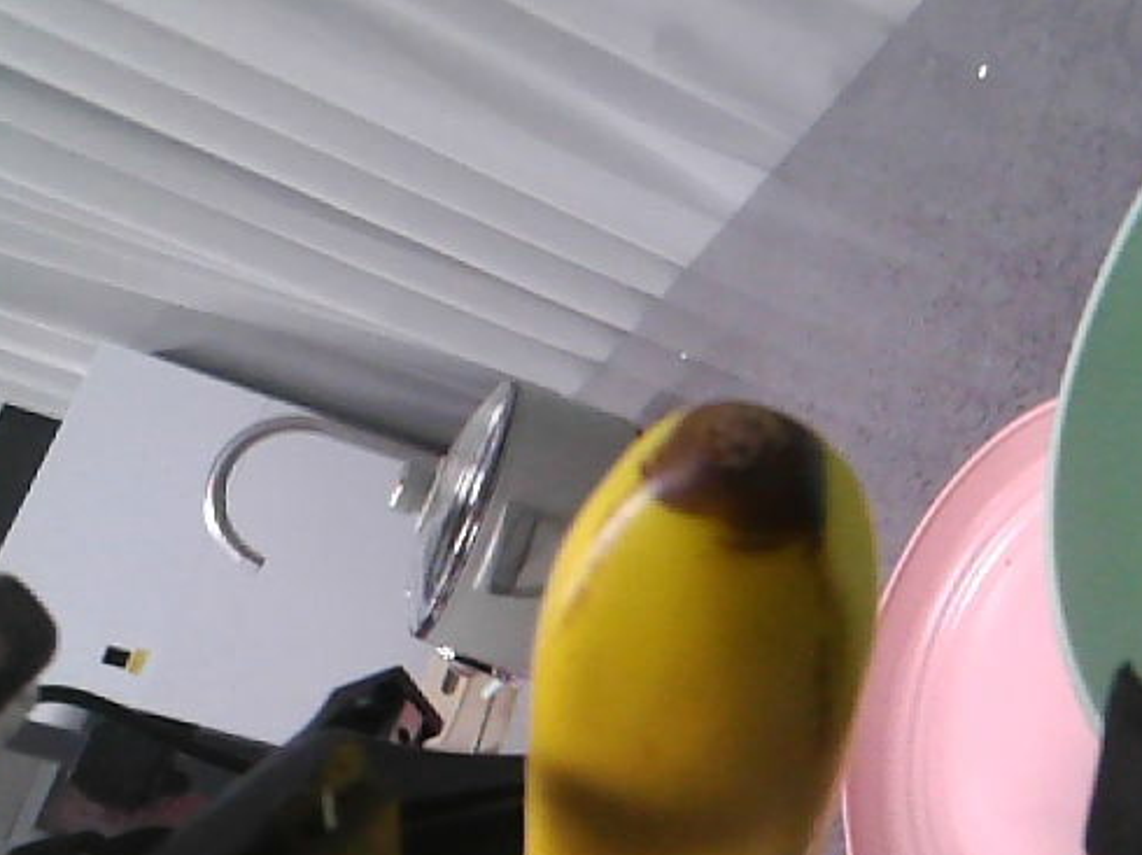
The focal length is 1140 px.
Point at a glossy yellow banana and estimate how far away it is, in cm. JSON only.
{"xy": [707, 620], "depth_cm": 10.2}
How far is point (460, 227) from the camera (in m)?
1.216
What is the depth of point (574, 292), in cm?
129.0
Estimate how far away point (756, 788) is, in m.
0.115
